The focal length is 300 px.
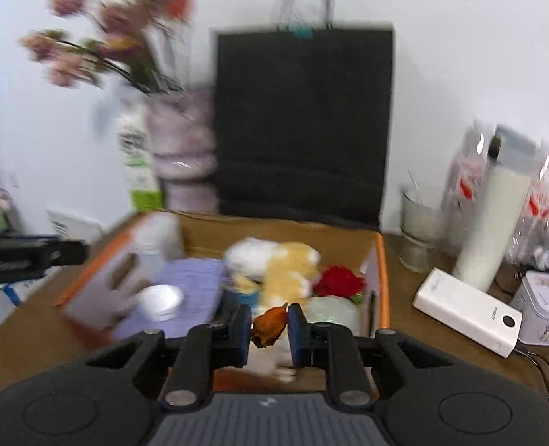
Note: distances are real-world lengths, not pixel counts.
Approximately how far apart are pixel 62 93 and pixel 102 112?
0.221 m

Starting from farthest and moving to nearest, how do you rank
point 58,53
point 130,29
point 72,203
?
point 72,203 > point 58,53 > point 130,29

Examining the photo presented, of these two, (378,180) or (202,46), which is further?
(202,46)

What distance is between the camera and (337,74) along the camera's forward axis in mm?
329

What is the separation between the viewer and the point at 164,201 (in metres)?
0.581

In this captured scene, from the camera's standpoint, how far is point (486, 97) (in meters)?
0.341

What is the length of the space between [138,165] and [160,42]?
0.257 m

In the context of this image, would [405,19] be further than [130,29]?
Yes

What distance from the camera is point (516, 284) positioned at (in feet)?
1.162

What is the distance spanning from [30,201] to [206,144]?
123.9 cm

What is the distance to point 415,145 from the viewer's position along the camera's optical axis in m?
0.430

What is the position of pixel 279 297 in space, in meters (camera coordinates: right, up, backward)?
(0.005, -0.080, -0.313)

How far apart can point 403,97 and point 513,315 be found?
351mm

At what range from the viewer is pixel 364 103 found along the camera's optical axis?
0.328 metres

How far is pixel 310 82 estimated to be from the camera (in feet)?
1.144

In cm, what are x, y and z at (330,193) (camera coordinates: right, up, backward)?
(7.8, 4.1, -40.5)

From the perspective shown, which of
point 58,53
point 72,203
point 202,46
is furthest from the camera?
point 72,203

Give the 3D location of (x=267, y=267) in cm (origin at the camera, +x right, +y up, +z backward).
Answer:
(-0.8, -5.4, -35.4)

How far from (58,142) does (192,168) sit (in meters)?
0.689

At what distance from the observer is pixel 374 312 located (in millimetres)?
280

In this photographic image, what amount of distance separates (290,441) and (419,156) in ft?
1.576

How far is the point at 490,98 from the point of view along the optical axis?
1.106 ft
